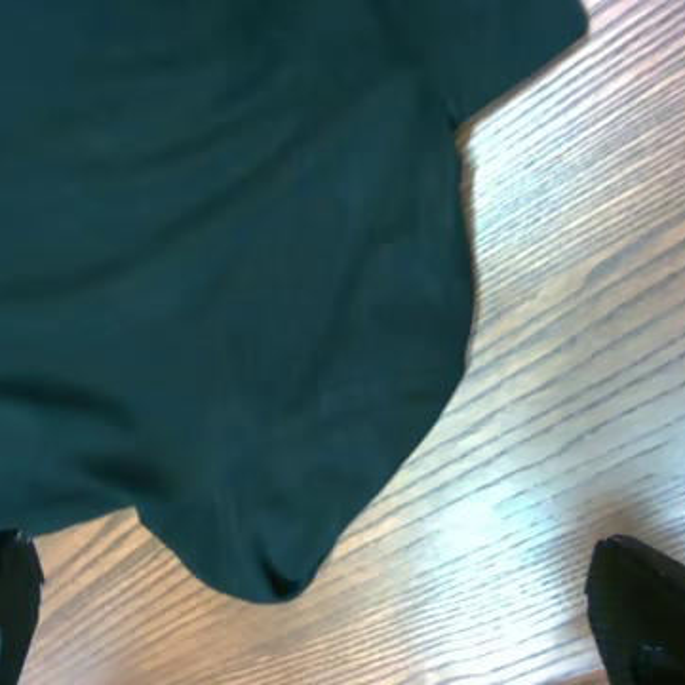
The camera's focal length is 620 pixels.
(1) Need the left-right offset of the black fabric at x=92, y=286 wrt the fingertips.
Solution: The off-center distance of the black fabric at x=92, y=286 from the gripper centerline is 12.6 cm left.
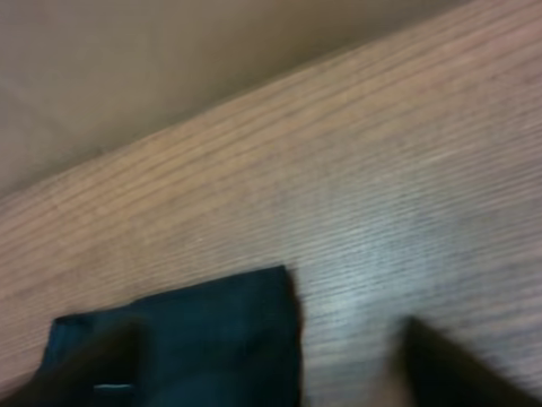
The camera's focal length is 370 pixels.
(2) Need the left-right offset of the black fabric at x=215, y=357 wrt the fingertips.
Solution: The off-center distance of the black fabric at x=215, y=357 from the gripper centerline is 2.6 cm left.
